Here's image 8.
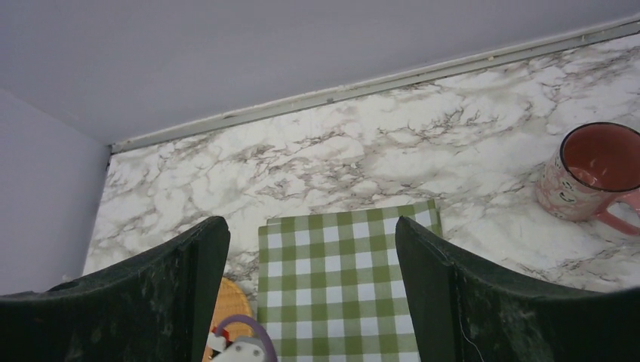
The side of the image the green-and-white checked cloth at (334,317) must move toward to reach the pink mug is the right.
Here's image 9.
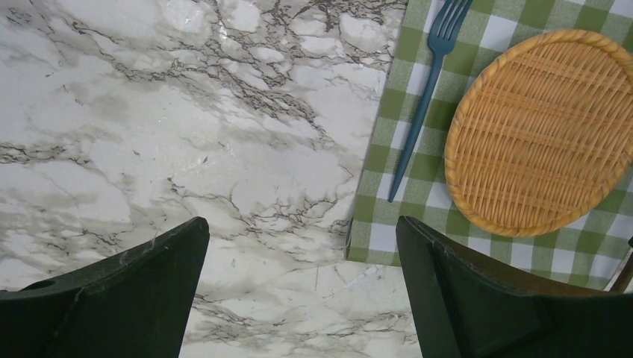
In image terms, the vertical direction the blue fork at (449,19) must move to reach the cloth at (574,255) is down.
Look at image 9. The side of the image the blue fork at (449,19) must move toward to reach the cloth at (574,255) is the right.
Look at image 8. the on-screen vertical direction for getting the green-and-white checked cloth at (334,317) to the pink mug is up
